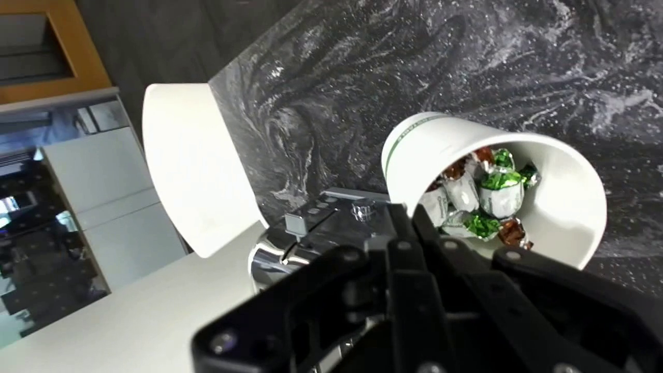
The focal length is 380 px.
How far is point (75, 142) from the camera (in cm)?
293.3
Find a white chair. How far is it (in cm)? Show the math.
Pixel: (195, 166)
Edge pixels: (160, 84), (226, 243)
Size in the image = sqrt((226 - 160)^2 + (243 - 84)^2) = 172 px
Real size ≈ 42.4 cm
Distance = focal length * real size / size in the image = 380 * 42.4 / 172 = 93.7 cm
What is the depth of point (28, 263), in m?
3.041
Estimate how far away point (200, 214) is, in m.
1.005
